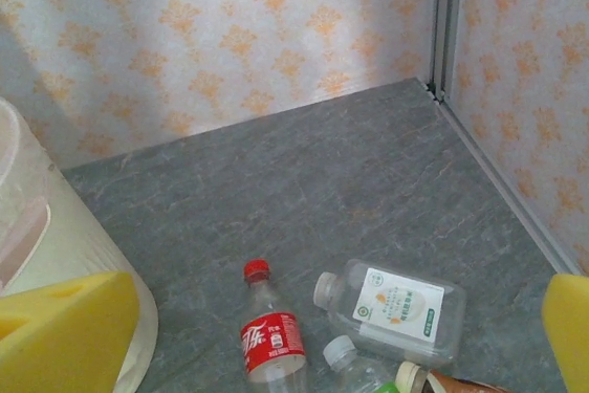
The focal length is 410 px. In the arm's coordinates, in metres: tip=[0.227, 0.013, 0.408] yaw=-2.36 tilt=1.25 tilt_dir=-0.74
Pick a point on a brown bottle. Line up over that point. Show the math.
Brown bottle: pixel (413, 374)
Spot straight below the gripper: below the picture
Gap right in the picture ≈ 0.025 m
Gap up in the picture ≈ 0.082 m
Picture right, in the arm's axes = (cos(yaw), sin(yaw)) = (cos(-2.36), sin(-2.36)) = (-0.710, -0.704)
Picture up, in the arm's axes = (-sin(yaw), cos(yaw)) = (0.704, -0.710)
Move = gap right * picture right + gap up * picture up = 0.025 * (-0.710, -0.704) + 0.082 * (0.704, -0.710) = (0.040, -0.076) m
Target = tip + move = (0.227, 0.013) + (0.040, -0.076) = (0.267, -0.063) m
Distance to move = sqrt(0.040^2 + (-0.076)^2) = 0.086 m
Lined up before the move (within 0.02 m)? 0.086 >= 0.02, so no
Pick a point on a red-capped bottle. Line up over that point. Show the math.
Red-capped bottle: pixel (274, 351)
Spot straight below the gripper: below the picture
Gap right in the picture ≈ -0.111 m
Gap up in the picture ≈ 0.099 m
Picture right, in the arm's axes = (cos(yaw), sin(yaw)) = (cos(-2.36), sin(-2.36)) = (-0.710, -0.704)
Picture up, in the arm's axes = (-sin(yaw), cos(yaw)) = (0.704, -0.710)
Move = gap right * picture right + gap up * picture up = -0.111 * (-0.710, -0.704) + 0.099 * (0.704, -0.710) = (0.149, 0.008) m
Target = tip + move = (0.227, 0.013) + (0.149, 0.008) = (0.376, 0.021) m
Distance to move = sqrt(0.149^2 + 0.008^2) = 0.149 m
Lined up before the move (within 0.02 m)? 0.149 >= 0.02, so no
